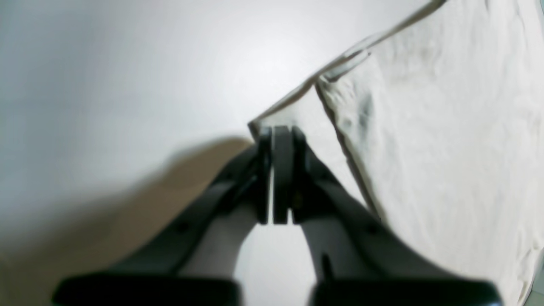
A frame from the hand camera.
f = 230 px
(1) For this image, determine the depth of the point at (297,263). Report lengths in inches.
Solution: 6.9
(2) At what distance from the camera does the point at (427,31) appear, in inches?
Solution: 8.0
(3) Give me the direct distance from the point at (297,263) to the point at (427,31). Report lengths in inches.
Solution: 9.0
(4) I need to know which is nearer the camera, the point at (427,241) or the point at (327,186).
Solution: point at (327,186)
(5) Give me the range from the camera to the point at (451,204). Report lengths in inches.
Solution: 10.4
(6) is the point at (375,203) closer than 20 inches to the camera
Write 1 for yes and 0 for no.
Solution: 1
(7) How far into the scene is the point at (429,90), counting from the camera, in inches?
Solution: 8.7
